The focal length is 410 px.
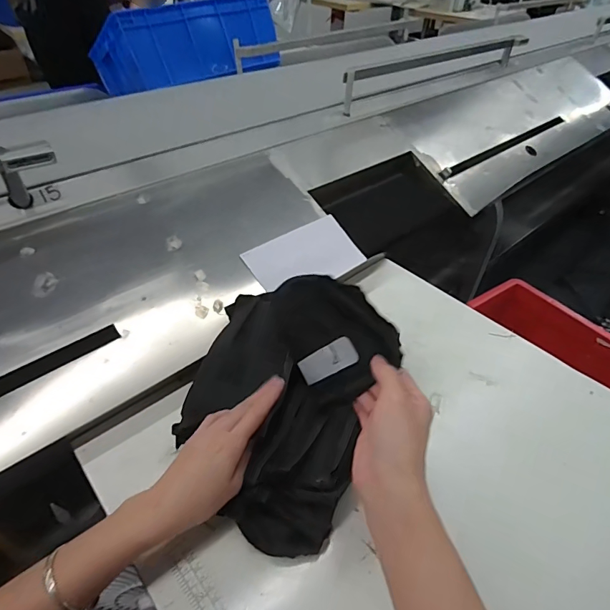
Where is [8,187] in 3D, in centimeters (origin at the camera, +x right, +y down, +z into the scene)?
(-46.2, -18.3, 64.2)

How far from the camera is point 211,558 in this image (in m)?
0.37

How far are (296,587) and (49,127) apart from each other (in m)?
1.14

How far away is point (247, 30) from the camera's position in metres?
1.37

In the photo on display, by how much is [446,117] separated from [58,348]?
1.15 m

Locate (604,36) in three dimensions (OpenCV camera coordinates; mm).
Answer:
(1503, -1348, 2067)

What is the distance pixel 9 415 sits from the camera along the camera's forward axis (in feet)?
1.75

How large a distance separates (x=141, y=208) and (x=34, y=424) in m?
0.38

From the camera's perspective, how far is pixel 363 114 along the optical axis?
42.74 inches

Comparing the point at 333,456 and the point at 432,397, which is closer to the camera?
the point at 333,456

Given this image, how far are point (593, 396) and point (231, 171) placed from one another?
70.8cm

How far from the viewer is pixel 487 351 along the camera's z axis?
0.56 meters

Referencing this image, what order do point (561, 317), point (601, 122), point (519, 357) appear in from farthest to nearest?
point (601, 122) → point (561, 317) → point (519, 357)

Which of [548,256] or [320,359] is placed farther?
[548,256]

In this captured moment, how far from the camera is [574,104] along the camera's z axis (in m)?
1.53

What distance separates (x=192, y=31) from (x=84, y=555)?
1394 mm

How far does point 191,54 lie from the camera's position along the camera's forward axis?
1291 mm

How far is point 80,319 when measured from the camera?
23.98 inches

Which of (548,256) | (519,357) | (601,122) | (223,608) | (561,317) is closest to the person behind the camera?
(223,608)

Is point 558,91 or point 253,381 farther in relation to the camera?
point 558,91

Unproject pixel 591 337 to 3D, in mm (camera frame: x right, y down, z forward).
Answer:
(737, 84, 1060)

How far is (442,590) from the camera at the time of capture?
25.0 centimetres

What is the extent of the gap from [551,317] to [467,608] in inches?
41.48
